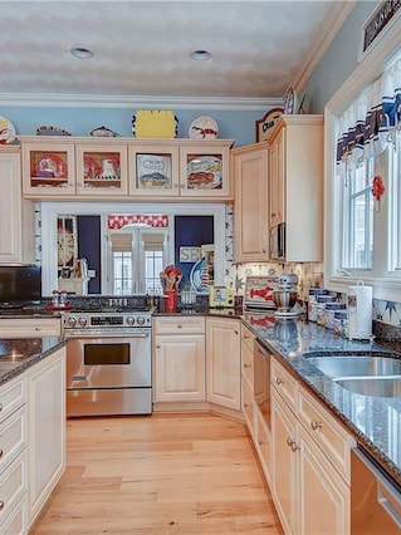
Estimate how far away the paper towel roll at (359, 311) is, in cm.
216.0
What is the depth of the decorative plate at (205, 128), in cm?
400.0
